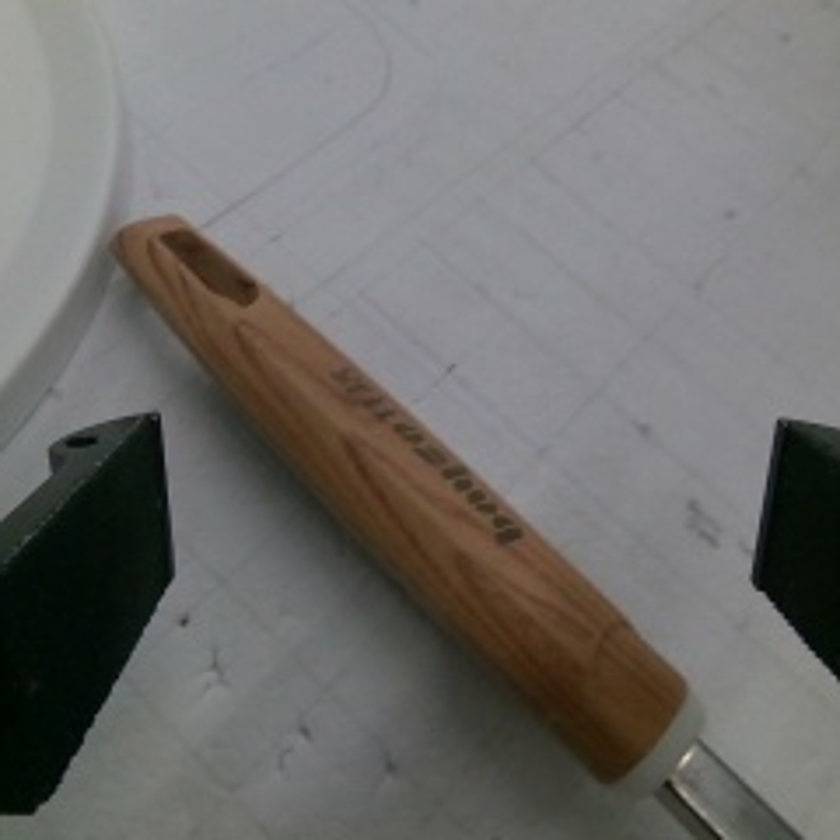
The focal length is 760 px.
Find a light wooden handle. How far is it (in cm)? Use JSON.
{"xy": [418, 509], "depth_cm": 11.3}
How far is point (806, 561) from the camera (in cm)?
9.3
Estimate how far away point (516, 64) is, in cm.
19.6
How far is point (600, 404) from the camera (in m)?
0.153
